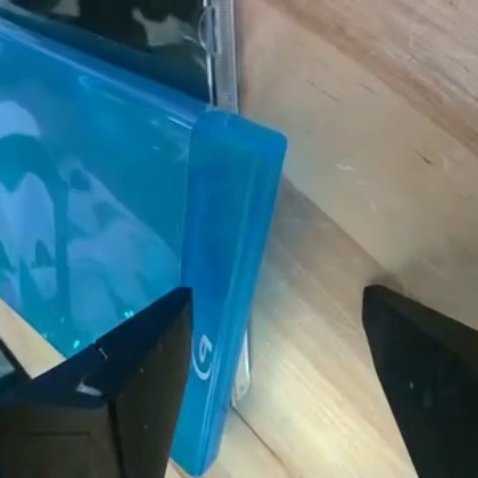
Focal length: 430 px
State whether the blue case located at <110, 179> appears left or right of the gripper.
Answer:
left
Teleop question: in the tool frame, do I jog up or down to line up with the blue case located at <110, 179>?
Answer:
up
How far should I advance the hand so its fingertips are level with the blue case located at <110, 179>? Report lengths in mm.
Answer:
40
